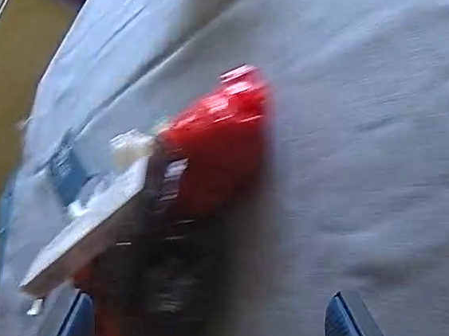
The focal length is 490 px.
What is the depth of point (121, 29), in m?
0.537
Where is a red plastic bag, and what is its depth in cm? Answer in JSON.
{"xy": [220, 134], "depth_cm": 25.1}
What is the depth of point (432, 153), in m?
0.195
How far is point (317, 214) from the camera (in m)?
0.233
